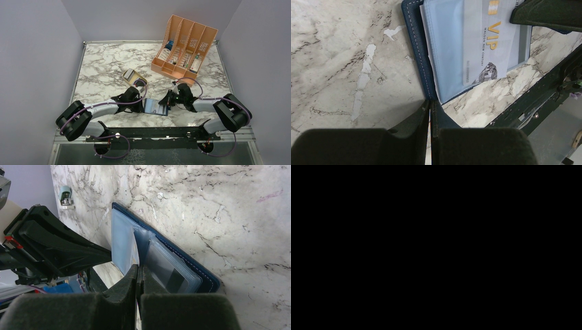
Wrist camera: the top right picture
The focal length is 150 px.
the pale grey credit card @ <488, 48> left-right offset: 2.4 inches right
distance camera to the pale grey credit card @ <488, 48>: 6.0 inches
